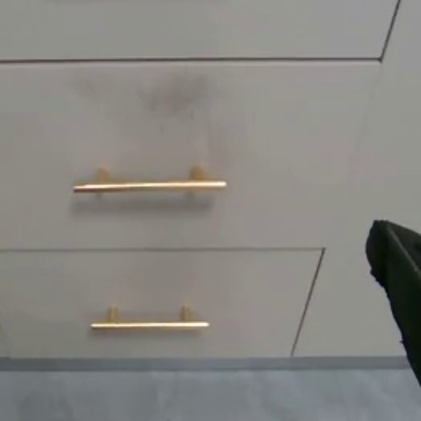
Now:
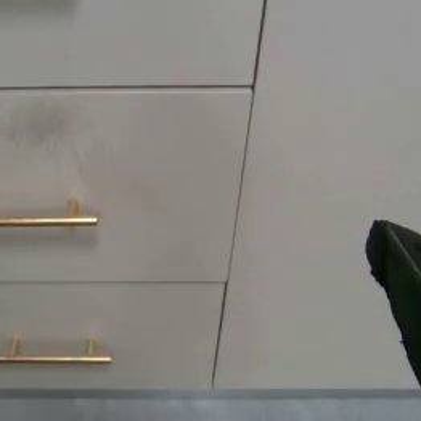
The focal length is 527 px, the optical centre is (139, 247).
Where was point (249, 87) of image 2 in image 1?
[378, 60]
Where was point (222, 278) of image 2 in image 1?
[321, 245]
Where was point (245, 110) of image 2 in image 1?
[370, 82]
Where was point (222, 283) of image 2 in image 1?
[320, 250]
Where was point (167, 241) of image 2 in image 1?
[274, 210]
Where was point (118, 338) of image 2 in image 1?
[207, 307]
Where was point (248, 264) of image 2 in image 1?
[344, 233]
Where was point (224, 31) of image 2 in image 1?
[364, 8]
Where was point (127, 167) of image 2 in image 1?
[251, 137]
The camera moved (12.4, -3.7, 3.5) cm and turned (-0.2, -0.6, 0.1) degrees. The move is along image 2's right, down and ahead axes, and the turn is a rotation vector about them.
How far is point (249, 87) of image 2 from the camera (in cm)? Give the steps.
Same point in image 1: (378, 60)
Lens distortion: small
Corrected for the turn = (378, 60) rotated by (0.2, 0.6, -0.1) degrees = (385, 57)
Parallax in x = 385 - 249 = 136 px
Pixels from centre = 385 - 139 = 246 px
Depth = (focal length * move right - pixels from centre * move ahead) / parallax = (527 * 12.4 - 246 * 3.5) / 136 = (6534.8 - 861) / 136 = 5673.8 / 136 = 41.7 cm
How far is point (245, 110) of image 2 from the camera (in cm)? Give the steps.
Same point in image 1: (370, 82)
Lens distortion: small
Corrected for the turn = (370, 82) rotated by (0.2, 0.6, -0.1) degrees = (377, 79)
Parallax in x = 377 - 245 = 132 px
Pixels from centre = 377 - 139 = 238 px
Depth = (focal length * move right - pixels from centre * move ahead) / parallax = (527 * 12.4 - 238 * 3.5) / 132 = (6534.8 - 833) / 132 = 5701.8 / 132 = 43.2 cm
